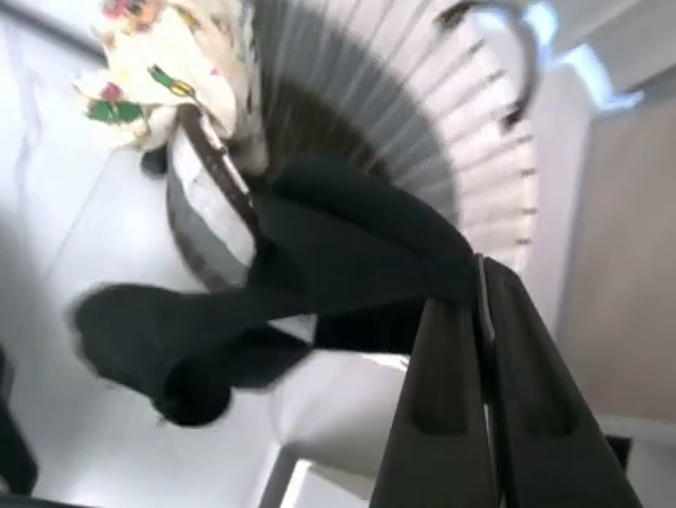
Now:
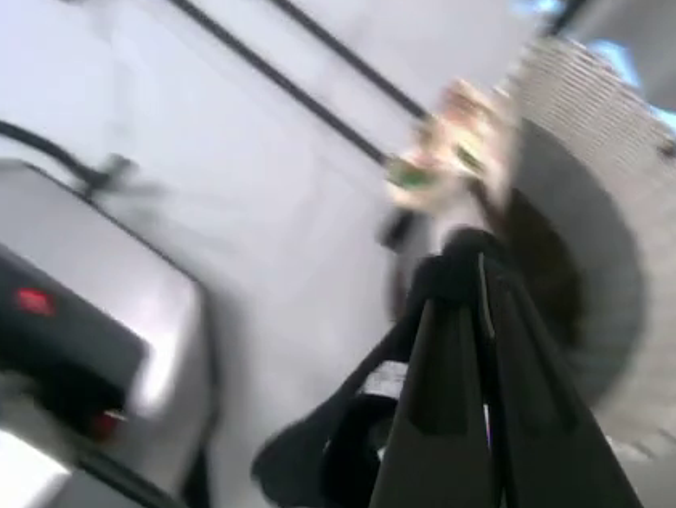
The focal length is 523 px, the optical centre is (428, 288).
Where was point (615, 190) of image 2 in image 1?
[400, 69]
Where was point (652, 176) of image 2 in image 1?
[436, 50]
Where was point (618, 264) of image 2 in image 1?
[422, 153]
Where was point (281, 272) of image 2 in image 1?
[18, 239]
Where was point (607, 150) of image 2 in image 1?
[380, 21]
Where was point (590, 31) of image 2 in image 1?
out of view
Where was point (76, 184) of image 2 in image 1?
out of view
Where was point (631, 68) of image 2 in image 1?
out of view
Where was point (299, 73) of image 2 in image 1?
out of view
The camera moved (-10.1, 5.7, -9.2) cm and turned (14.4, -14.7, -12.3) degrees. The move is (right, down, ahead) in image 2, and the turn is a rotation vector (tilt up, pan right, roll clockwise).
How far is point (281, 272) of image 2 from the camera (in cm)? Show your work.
In image 1: (18, 239)
Lens distortion: too large to triangulate
Depth by eye ≈ 93.2 cm
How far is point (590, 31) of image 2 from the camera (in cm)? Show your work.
In image 1: out of view, so can't triangulate
Depth by eye ≈ 120.6 cm
